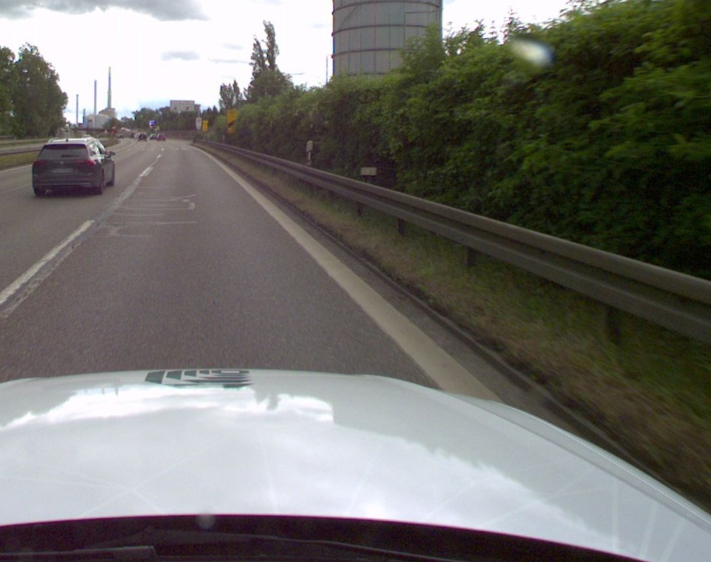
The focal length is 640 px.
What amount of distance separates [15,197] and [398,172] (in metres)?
9.87

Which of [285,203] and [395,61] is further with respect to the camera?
[285,203]

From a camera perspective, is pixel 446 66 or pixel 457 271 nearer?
pixel 457 271

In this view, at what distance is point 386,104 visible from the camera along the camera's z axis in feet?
33.8

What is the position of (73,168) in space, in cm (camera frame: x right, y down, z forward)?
(-633, -234, 1340)

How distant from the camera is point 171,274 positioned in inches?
265

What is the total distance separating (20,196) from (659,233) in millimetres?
14116

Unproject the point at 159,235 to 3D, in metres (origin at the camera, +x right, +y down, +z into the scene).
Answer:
(-2.90, -0.59, 9.28)

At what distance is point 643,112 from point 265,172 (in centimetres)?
1713

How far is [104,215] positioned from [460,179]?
643 centimetres

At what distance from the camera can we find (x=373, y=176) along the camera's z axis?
409 inches

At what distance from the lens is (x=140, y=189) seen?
16.7 metres

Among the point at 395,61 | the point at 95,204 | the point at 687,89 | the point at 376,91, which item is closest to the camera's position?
the point at 687,89

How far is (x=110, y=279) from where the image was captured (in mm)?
6379

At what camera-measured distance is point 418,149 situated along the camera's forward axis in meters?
9.63

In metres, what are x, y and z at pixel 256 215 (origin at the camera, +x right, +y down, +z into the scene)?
(-1.83, -1.14, 11.81)

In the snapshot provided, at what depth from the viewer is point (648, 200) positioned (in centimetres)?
543

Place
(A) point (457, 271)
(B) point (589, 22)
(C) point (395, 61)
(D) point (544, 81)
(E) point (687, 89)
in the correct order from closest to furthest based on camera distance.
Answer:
(E) point (687, 89) < (B) point (589, 22) < (D) point (544, 81) < (A) point (457, 271) < (C) point (395, 61)

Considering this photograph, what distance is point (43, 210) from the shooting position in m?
11.7

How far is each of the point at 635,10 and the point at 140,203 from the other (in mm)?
10649

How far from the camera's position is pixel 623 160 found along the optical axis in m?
5.25

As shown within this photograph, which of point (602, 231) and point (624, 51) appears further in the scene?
point (602, 231)

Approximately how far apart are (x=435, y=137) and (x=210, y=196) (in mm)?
7919
